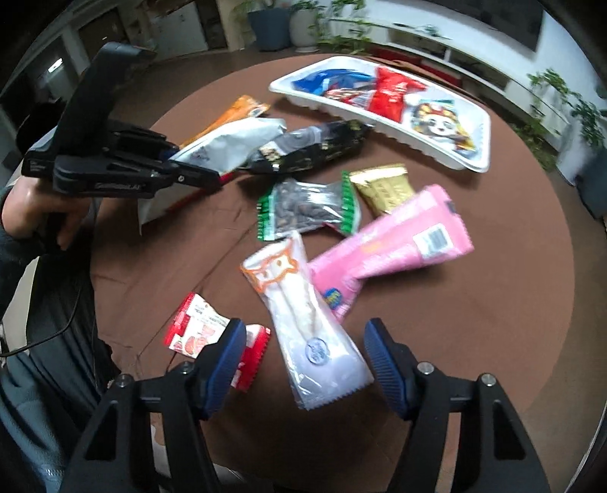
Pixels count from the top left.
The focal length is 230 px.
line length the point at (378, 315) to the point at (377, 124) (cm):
19
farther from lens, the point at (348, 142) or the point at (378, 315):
point at (348, 142)
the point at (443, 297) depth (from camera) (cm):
15
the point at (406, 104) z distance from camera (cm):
21
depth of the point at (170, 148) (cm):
17
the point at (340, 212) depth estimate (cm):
16
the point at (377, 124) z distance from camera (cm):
20
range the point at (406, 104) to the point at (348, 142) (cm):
12
